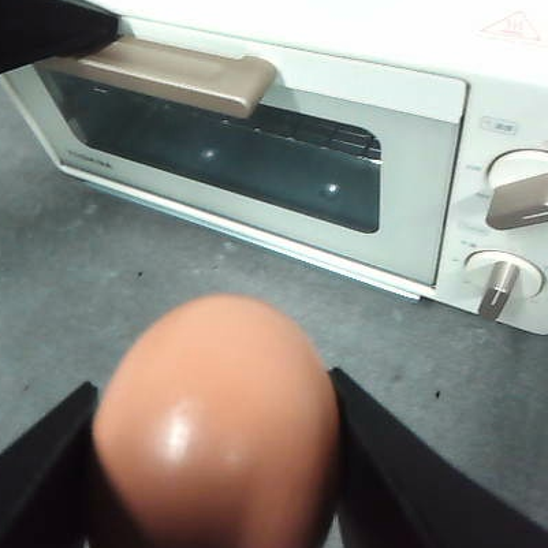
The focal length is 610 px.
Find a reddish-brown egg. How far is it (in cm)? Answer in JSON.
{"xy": [213, 427], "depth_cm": 8.6}
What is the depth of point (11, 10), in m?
0.27
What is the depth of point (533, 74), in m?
0.21
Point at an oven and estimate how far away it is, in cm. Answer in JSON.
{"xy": [418, 97], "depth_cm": 24.4}
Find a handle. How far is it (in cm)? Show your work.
Location: (185, 75)
Edge pixels: (155, 96), (165, 45)
Size in pixels = sqrt((165 - 155)^2 + (96 - 45)^2) = 52 px
True size ≈ 2.4 cm
Distance from the camera = focal length * true size / size in pixels = 610 * 2.4 / 52 = 28.2 cm
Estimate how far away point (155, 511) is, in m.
0.08
